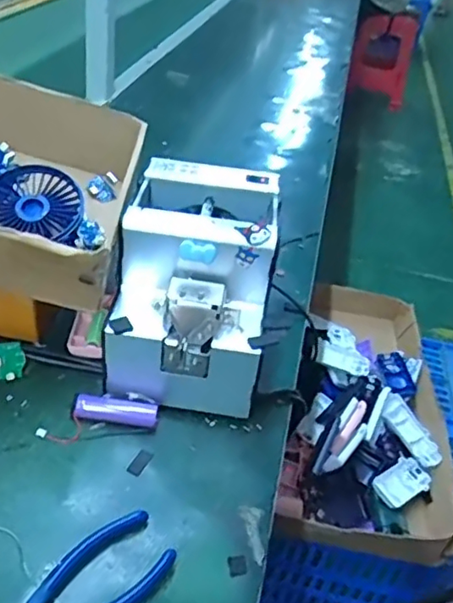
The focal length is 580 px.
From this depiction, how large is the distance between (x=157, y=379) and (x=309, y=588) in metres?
0.609

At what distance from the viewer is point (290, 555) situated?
90.7 cm

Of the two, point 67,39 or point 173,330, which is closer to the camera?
point 173,330

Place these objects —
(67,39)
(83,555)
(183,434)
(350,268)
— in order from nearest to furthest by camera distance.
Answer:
(83,555), (183,434), (67,39), (350,268)

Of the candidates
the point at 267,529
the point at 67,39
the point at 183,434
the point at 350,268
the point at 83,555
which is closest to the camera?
the point at 83,555

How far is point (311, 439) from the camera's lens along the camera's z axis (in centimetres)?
88.3

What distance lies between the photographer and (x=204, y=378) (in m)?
0.468

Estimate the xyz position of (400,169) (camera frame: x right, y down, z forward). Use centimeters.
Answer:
(81.4, -62.0, 277.1)

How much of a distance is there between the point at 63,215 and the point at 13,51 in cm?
62.8

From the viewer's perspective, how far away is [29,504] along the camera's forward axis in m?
0.414

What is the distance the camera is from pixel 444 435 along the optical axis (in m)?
0.942

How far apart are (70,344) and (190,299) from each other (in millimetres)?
145

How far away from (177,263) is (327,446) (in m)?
0.478

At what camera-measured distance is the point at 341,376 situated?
964 mm

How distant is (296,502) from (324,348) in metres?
0.299

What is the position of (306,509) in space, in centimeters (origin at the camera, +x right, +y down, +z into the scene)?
(10.3, 26.9, 77.0)

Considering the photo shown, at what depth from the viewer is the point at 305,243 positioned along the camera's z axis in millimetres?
742

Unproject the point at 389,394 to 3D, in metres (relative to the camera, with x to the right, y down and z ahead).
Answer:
(0.250, 0.143, 0.919)

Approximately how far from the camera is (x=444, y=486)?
855mm

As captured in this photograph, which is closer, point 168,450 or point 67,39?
point 168,450

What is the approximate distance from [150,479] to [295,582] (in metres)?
0.588

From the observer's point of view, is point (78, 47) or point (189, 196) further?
point (78, 47)

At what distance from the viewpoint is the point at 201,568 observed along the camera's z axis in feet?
1.297
